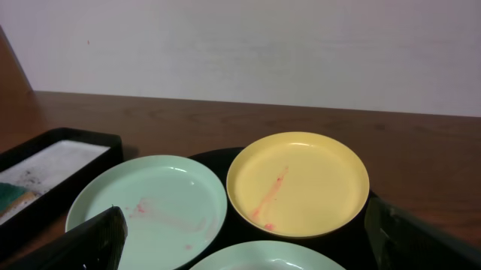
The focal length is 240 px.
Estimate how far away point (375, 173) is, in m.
0.39
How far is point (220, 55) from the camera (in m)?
0.60
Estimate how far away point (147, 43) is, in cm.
63.5
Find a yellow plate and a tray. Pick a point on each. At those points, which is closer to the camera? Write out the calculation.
Yellow plate: at (297, 179), depth ≈ 33.9 cm
Tray: at (19, 229), depth ≈ 29.1 cm
Depths: 29.1 < 33.9
Closer to the camera: tray
